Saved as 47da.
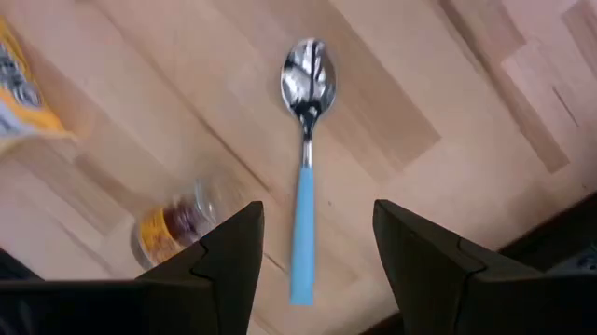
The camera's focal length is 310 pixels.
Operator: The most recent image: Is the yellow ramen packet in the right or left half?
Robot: left
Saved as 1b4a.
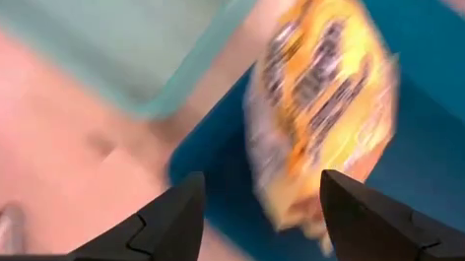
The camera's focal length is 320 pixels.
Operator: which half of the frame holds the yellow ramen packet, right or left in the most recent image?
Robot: right
